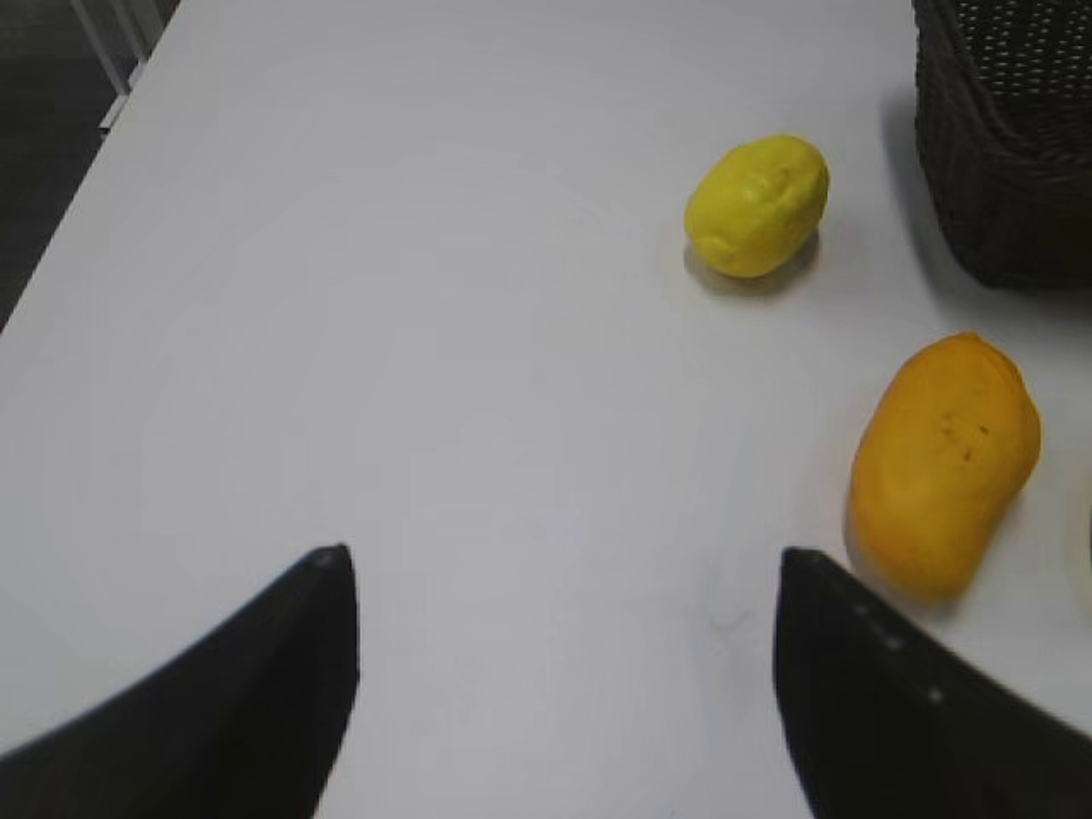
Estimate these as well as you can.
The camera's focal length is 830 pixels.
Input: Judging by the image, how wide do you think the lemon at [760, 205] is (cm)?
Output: 8.0
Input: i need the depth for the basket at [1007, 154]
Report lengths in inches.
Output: 14.5
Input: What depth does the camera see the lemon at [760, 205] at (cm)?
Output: 40.9
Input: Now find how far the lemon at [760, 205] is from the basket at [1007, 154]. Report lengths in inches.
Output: 4.2
